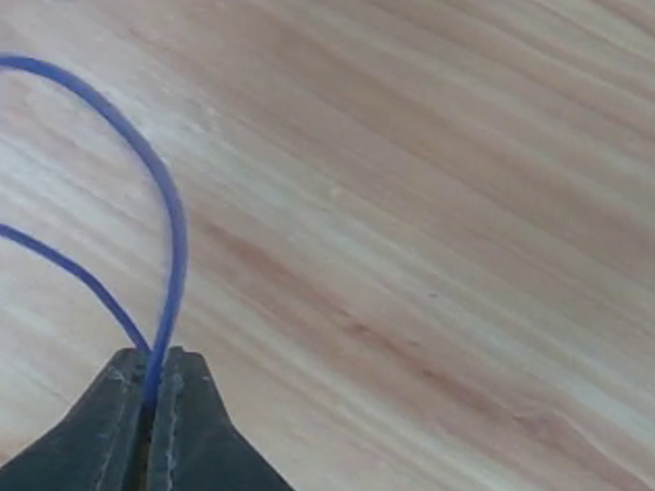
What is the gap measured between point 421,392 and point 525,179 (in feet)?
0.202

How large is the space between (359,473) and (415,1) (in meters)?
0.125

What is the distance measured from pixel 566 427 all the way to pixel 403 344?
47 mm

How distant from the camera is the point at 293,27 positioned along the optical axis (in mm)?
230

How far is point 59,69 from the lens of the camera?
0.234 m

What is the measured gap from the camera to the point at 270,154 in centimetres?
23.5

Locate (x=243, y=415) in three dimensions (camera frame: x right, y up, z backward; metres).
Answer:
(-0.024, -0.047, -0.247)

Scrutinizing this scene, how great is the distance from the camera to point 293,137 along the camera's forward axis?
23.4 centimetres

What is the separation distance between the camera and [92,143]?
0.776 feet

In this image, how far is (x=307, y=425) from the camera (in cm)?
24.6

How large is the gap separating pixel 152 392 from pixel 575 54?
0.502ft

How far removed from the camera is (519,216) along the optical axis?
0.772 feet

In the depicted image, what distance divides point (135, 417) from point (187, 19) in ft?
0.487

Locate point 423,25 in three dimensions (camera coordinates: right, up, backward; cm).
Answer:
(2.3, 5.4, -22.9)

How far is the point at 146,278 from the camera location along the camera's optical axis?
0.242m

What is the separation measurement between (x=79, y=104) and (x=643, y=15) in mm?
142

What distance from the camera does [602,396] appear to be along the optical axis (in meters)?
0.241

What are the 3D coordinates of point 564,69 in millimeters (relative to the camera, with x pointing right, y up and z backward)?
(56, 43, -229)
